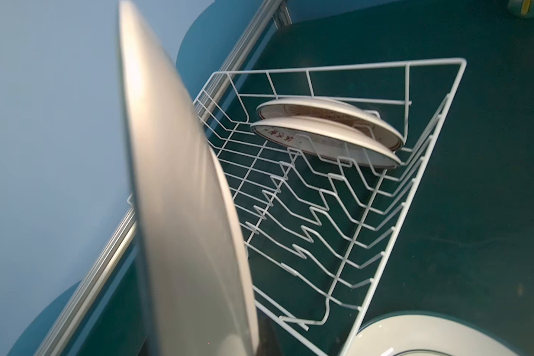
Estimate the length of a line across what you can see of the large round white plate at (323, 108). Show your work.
Physical size ≈ 15.9 cm
Edge pixels: (267, 101), (401, 134)
Apparent size = √((401 − 267)² + (134 − 101)²) = 138 px
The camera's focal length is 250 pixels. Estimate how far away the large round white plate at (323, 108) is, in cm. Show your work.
Depth = focal length × physical size / apparent size = 250 × 15.9 / 138 = 28.8 cm
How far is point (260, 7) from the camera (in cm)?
65.8
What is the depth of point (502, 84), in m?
0.350
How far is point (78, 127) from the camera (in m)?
0.452
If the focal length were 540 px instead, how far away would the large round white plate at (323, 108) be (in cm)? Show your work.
Depth = focal length × physical size / apparent size = 540 × 15.9 / 138 = 62.2 cm
